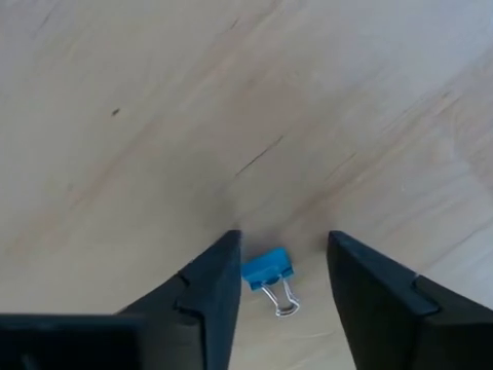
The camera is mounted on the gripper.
Query: For alignment with the small blue binder clip at (x=267, y=269), what lateral step should the arm take, in millimeters? Positive means right.
Result: -4
Query: What depth would a depth sensor at the camera report for the small blue binder clip at (x=267, y=269), in millimeters?
Result: 95
